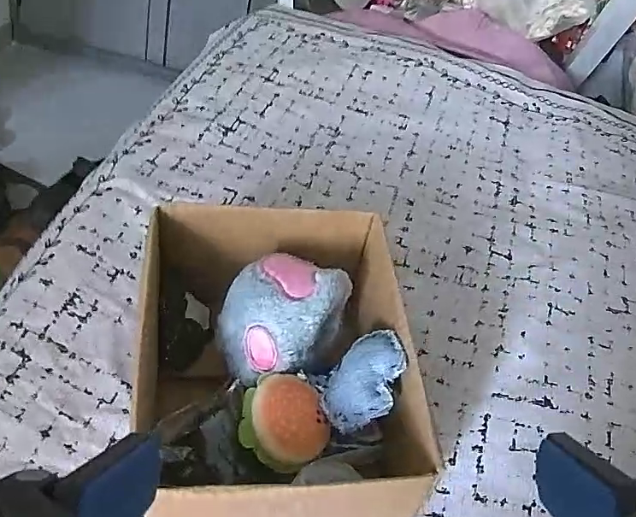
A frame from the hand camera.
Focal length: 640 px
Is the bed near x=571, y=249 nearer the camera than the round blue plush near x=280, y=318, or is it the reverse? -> It's the round blue plush.
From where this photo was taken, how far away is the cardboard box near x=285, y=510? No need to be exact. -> The camera is 12 inches from the cardboard box near x=285, y=510.
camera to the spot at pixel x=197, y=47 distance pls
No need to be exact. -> Its depth is about 61 inches.
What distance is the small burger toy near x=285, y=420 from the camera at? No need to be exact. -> 14 inches.
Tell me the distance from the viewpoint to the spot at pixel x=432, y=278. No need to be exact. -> That's 21 inches.
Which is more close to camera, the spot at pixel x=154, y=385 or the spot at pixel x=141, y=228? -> That's the spot at pixel x=154, y=385.
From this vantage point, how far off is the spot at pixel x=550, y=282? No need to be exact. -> I'd say 22 inches.
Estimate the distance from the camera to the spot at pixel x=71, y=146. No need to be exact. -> Roughly 53 inches from the viewpoint.
